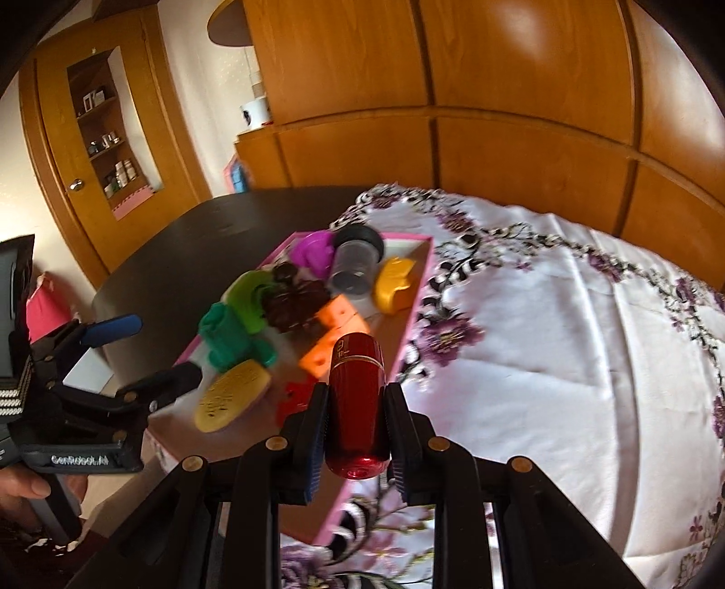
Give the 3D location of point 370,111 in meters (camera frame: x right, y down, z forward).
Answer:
(0.027, -0.403, 0.439)

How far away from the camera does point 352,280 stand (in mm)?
259

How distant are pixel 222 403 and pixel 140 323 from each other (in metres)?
0.115

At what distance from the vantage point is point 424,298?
0.269 metres

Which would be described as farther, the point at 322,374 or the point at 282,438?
the point at 322,374

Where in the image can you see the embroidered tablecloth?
[567,340]

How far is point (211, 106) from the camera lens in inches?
43.95

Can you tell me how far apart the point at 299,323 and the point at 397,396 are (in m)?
0.141

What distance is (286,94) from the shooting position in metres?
0.465

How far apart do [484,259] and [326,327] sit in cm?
20.3

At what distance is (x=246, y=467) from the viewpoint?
0.066m

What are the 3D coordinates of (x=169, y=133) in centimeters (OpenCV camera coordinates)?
(-120.4, -118.2, 119.6)

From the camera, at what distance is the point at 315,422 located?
0.297 ft

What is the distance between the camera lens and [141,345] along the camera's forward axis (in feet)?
1.007

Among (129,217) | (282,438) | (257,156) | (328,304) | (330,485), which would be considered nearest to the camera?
(282,438)

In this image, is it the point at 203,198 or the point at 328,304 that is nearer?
the point at 328,304

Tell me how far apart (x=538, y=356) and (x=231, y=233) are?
546mm

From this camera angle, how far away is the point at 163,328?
0.322 m

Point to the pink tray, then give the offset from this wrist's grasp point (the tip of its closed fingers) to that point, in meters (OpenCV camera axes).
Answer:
(419, 290), offset (0.052, -0.059, 0.101)
